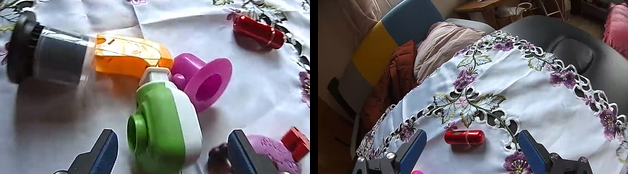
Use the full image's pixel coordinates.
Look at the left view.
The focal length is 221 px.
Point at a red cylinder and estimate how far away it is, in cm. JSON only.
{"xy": [256, 35], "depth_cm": 26.3}
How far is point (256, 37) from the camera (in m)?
0.263
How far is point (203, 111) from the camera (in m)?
0.203
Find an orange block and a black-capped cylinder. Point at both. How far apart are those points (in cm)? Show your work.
Orange block: at (131, 53), depth ≈ 18.3 cm
Black-capped cylinder: at (48, 53), depth ≈ 14.1 cm
Difference in the image plane ≈ 5.4 cm
Depth difference = 18.3 - 14.1 = 4.2 cm
Total distance = sqrt(difference in the image plane^2 + depth difference^2) = sqrt(5.4^2 + 4.2^2) = 6.8 cm
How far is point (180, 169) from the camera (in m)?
0.130
